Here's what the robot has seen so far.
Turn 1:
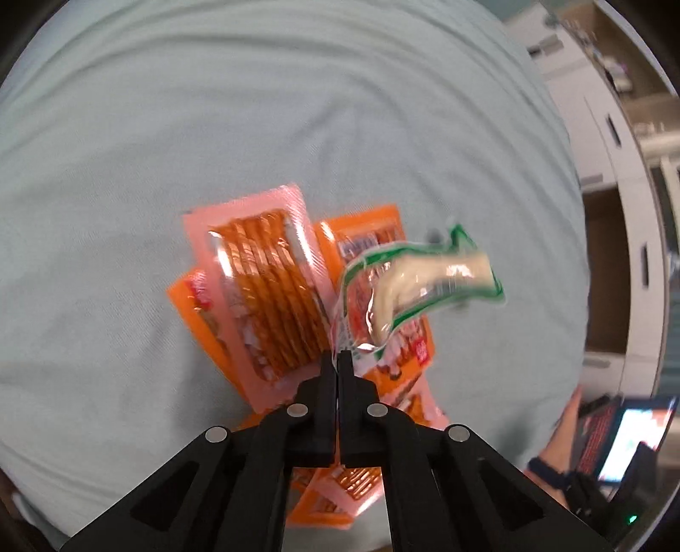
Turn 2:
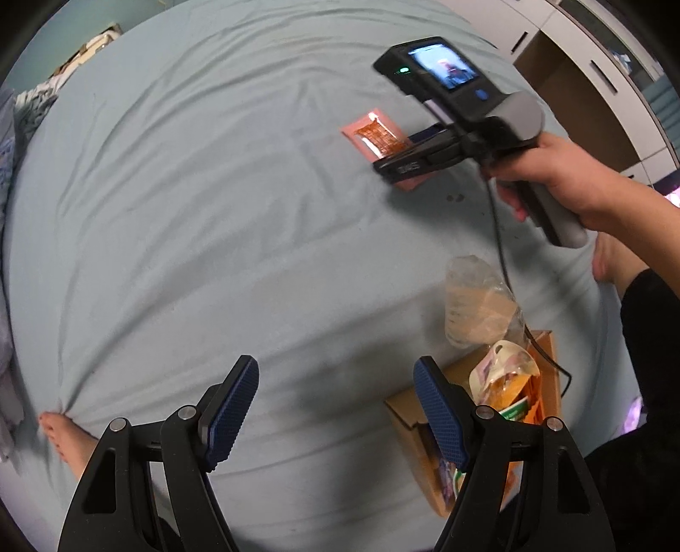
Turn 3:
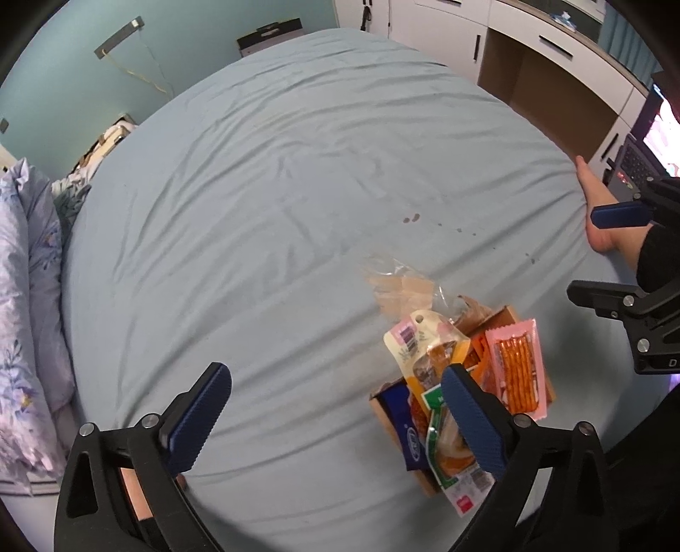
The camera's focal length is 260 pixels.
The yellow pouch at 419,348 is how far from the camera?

201 mm

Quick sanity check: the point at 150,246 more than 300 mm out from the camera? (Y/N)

Y

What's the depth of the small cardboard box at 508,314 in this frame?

226 mm

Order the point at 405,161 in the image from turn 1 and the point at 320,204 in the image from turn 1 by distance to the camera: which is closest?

the point at 320,204 in the image from turn 1

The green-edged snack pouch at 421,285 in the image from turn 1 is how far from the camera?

139 mm

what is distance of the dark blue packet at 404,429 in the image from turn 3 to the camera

194 mm

